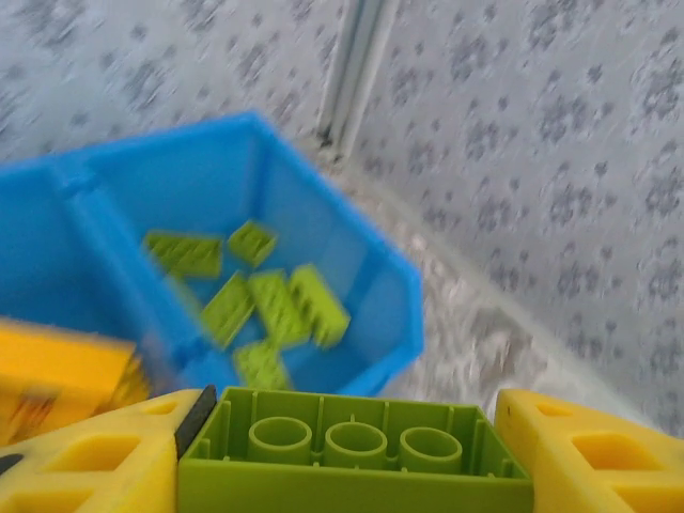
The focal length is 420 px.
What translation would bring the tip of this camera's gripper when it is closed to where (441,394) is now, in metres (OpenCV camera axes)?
(0.080, 0.083, 0.265)

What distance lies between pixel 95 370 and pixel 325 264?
0.595 ft

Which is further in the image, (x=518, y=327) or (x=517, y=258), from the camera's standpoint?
(x=517, y=258)

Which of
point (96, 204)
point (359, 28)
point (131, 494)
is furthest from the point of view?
point (359, 28)

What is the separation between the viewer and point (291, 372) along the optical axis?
0.335 metres

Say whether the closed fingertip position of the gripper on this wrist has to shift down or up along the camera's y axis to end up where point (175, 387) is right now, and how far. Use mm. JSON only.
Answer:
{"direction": "down", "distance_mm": 32}

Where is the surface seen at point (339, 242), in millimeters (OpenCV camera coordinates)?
(-6, -12, 328)

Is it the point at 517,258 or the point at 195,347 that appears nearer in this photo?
the point at 195,347

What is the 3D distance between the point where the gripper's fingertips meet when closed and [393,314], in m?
0.223

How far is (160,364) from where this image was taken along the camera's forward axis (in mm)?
226

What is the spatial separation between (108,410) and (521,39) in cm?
45.1

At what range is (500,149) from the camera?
454mm

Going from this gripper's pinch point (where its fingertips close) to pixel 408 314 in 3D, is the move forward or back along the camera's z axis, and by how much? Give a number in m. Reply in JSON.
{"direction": "forward", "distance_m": 0.207}

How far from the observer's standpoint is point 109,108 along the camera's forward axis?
356mm

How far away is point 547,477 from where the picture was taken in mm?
68

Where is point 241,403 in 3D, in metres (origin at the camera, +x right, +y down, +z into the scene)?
(-0.023, 0.032, 0.092)

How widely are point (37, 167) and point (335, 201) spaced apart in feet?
0.631

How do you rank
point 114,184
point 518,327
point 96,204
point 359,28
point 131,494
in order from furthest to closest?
point 359,28 > point 518,327 > point 114,184 > point 96,204 > point 131,494

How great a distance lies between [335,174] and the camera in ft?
1.684

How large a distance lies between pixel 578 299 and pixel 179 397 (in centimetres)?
47.6

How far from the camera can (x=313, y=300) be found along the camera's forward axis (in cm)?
34.6

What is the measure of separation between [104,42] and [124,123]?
2.90 inches

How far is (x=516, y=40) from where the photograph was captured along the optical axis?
0.396 m

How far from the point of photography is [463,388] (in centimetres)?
36.8

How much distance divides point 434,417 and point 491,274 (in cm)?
46.5

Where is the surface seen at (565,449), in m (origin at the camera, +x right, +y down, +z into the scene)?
(0.034, 0.030, 0.064)

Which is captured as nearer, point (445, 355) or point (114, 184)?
point (114, 184)
